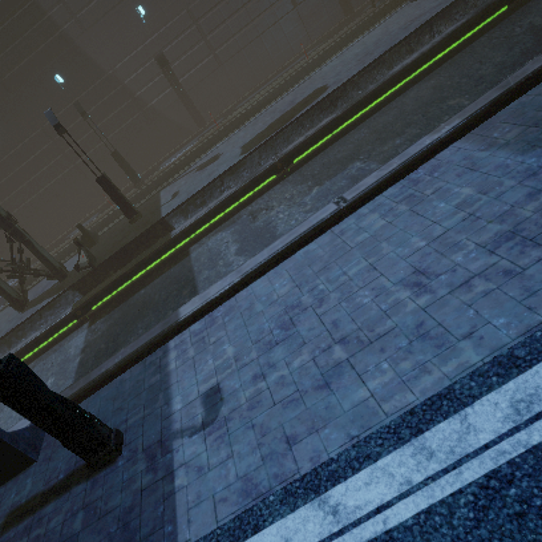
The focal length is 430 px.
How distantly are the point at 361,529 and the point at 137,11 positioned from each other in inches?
1248

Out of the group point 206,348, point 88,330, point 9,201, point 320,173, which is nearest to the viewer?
point 206,348

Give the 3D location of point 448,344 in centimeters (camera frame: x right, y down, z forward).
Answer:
(220, 95, 529)

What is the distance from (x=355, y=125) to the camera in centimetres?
1681

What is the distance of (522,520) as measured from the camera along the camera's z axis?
344 centimetres

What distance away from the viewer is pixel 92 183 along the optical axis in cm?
3128

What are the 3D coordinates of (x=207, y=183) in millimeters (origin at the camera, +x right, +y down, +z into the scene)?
(-2673, -3510, 18308)

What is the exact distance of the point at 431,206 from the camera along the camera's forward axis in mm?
7888

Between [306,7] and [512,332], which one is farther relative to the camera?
[306,7]

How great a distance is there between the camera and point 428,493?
13.1 feet

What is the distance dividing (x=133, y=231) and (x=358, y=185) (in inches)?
464

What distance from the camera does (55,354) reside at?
16328 millimetres

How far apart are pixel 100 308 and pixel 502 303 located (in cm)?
1536

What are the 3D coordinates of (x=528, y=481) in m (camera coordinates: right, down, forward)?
(2.28, 1.88, 3.65)

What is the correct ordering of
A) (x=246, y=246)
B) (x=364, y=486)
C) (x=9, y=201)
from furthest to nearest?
(x=9, y=201) → (x=246, y=246) → (x=364, y=486)

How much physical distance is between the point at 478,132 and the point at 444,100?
579 cm

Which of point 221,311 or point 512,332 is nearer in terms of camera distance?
point 512,332

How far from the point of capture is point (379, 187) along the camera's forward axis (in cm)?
1097

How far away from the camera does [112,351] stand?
13496mm

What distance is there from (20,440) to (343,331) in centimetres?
725

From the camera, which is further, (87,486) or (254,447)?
(87,486)

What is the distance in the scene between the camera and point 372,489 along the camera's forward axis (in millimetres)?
4302

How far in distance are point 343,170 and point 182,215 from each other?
7.34 metres
